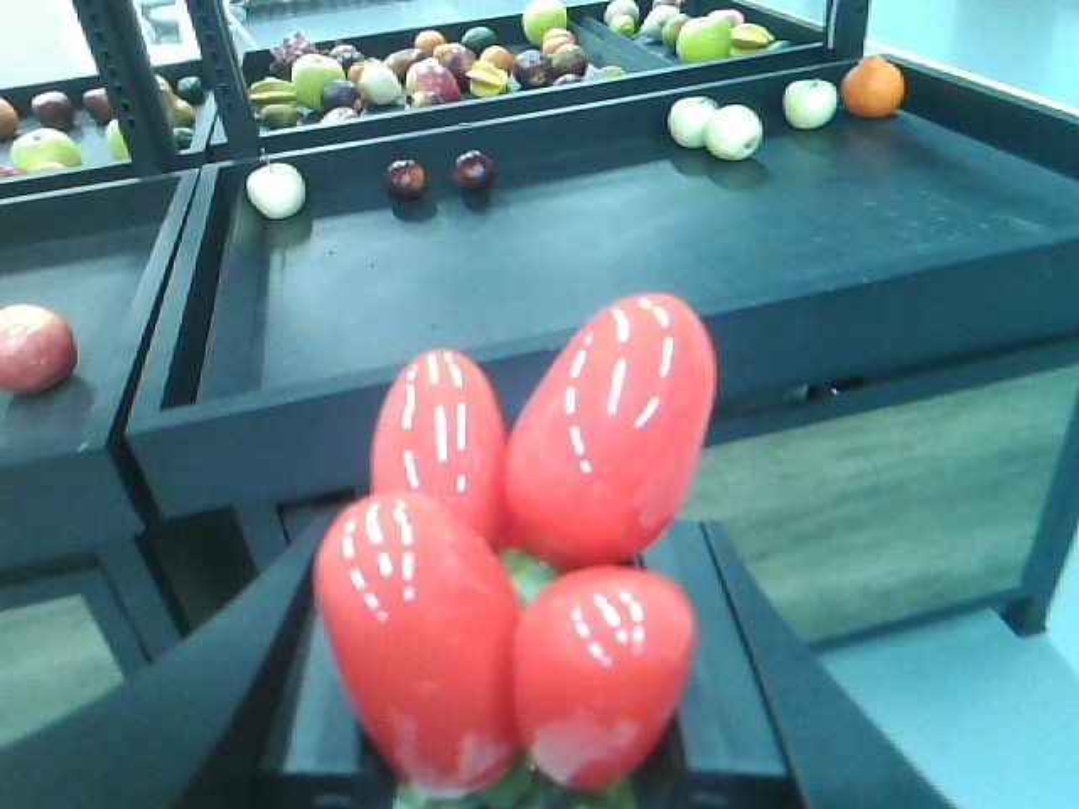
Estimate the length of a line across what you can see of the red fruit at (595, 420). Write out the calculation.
Physical size ≈ 2.3 cm
Endpoints: (535, 391), (694, 470)
Size in pixels = √((694 − 535)² + (470 − 391)²) = 178 px
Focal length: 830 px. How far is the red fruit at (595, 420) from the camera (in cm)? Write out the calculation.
Distance from the camera = focal length × physical size / size in pixels = 830 × 2.3 / 178 = 10.7 cm
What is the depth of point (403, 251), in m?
1.135
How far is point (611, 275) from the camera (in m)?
1.012
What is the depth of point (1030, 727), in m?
1.185
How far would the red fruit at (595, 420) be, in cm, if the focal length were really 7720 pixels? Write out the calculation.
Distance from the camera = focal length × physical size / size in pixels = 7720 × 2.3 / 178 = 99.8 cm
